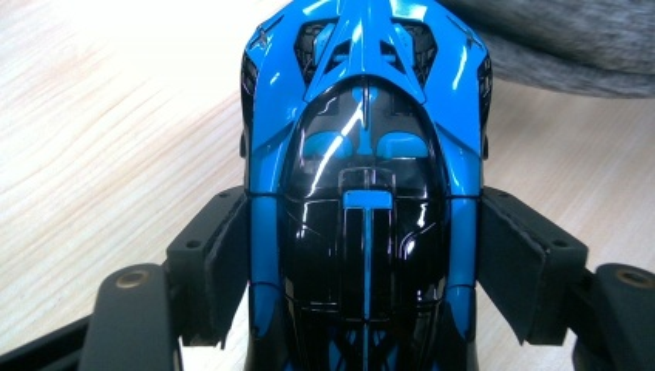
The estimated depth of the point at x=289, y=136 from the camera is 3.2 inches.
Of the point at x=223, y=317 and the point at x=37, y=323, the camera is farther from the point at x=37, y=323.
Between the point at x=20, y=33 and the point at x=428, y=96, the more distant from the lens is the point at x=20, y=33.
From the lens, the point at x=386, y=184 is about 3.0 inches away.
